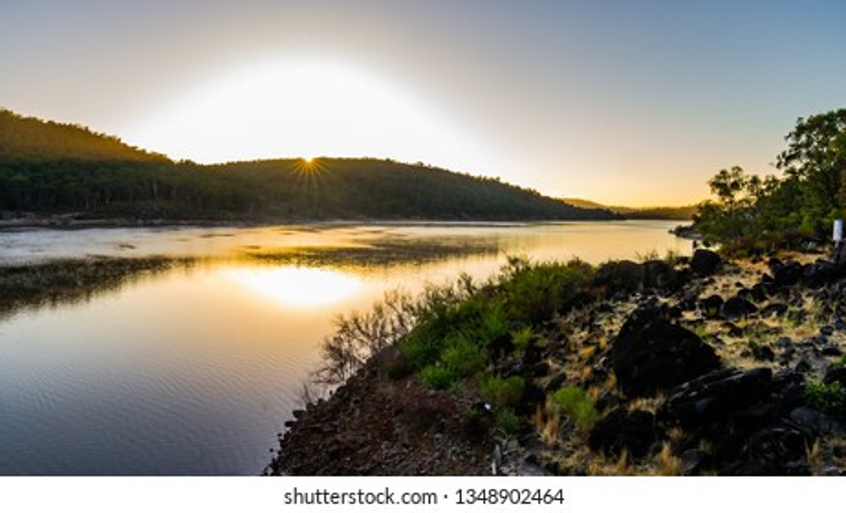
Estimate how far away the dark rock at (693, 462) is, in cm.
582.8
